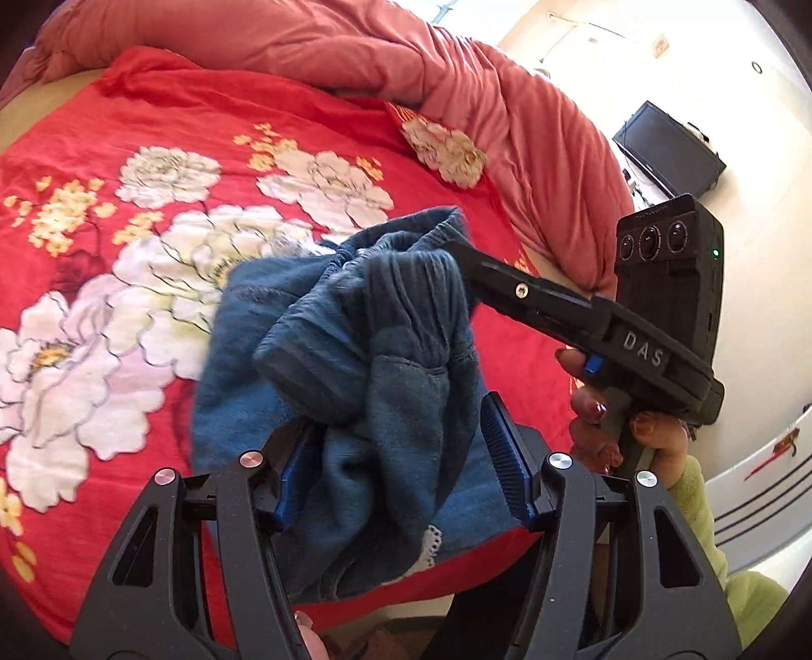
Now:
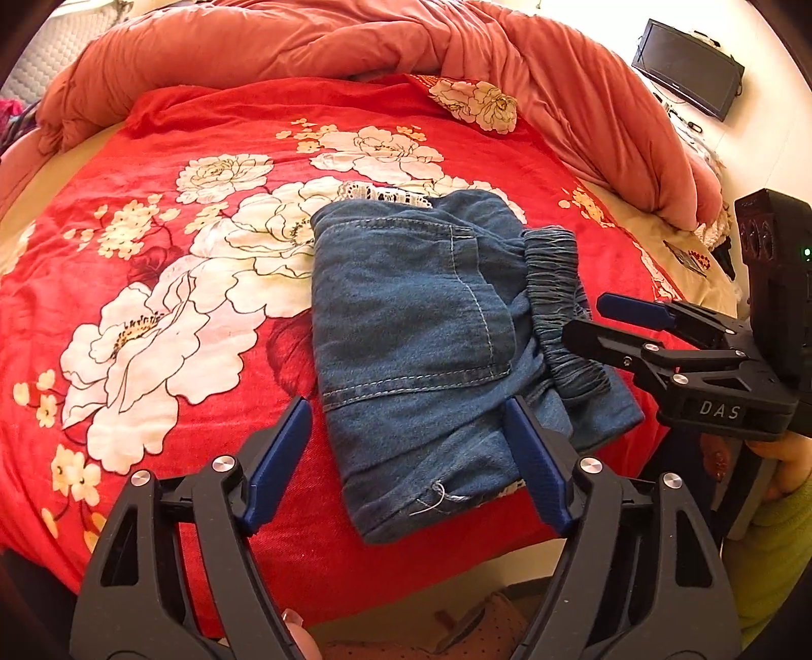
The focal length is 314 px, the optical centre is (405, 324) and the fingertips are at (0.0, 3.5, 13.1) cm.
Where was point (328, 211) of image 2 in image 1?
[244, 270]
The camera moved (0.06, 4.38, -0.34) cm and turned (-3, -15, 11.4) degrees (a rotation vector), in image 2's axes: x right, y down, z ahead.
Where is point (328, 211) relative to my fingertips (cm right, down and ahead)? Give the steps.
Match in image 1: (244, 270)
Lens distortion: noticeable, but triangulation still works here
With the camera's turn undone = (244, 270) rotated by (3, 15, -11.4) degrees = (328, 281)
Shift in y = 281 − 211 = 70 px
Pixels from centre = 281 − 324 = -43 px
Depth = (focal length × move down − pixels from centre × move ahead) / shift = (314 × 4.38 − (-43) × (-0.34)) / 70 = (1375.32 − 14.62) / 70 = 1360.7 / 70 = 19.4 cm
Right of the camera ≈ -5.1 cm
Down from the camera ≈ -7.4 cm
Offset = (right, down, depth) − fingertips = (-5.1, -7.4, 19.4) − (0.0, 3.5, 13.1) = (-5.1, -10.9, 6.3) cm
If I closed now, would that point be between the fingertips? no
